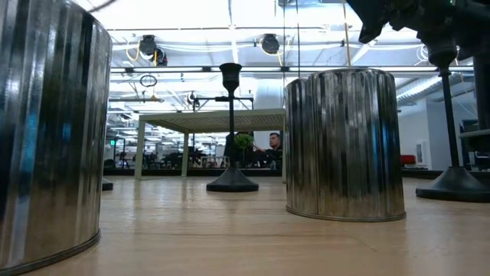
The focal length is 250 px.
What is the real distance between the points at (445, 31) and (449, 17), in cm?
2.2
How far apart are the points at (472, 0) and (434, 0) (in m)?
0.060
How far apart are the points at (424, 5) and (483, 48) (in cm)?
10.3
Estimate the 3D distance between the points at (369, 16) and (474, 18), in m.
0.130
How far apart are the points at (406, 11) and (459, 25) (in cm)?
7.3
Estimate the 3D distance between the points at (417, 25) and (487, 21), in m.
0.082
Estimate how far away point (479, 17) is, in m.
0.337
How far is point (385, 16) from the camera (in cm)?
38.9
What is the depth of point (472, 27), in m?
0.343
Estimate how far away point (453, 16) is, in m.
0.339
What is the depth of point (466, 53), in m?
0.362
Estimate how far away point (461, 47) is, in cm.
37.5
